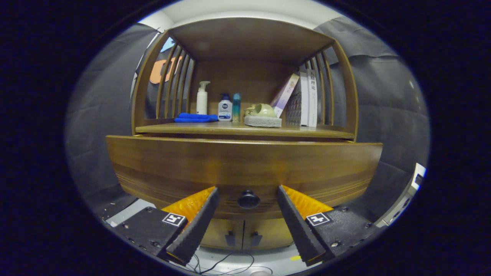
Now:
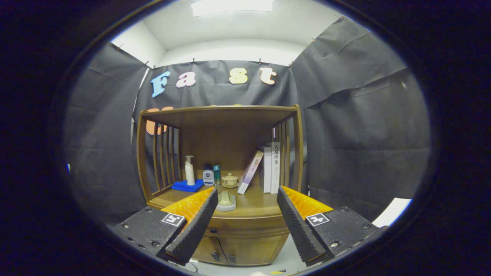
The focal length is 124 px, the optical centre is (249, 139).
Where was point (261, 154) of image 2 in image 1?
[297, 77]
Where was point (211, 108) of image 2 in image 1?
[256, 18]
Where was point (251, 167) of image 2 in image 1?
[286, 89]
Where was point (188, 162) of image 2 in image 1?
[201, 89]
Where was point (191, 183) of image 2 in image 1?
[203, 113]
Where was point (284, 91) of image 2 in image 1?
hidden
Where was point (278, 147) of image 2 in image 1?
[314, 74]
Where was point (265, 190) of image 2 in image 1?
[302, 121]
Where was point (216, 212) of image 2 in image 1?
[250, 129]
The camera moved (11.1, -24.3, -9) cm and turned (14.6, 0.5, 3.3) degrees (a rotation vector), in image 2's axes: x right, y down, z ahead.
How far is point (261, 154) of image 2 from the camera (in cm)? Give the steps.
Same point in image 1: (297, 77)
Lens distortion: too large to triangulate
Estimated depth ≈ 52.3 cm
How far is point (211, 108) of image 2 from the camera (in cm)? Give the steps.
Same point in image 1: (256, 18)
Lens distortion: too large to triangulate
Estimated depth ≈ 34.8 cm
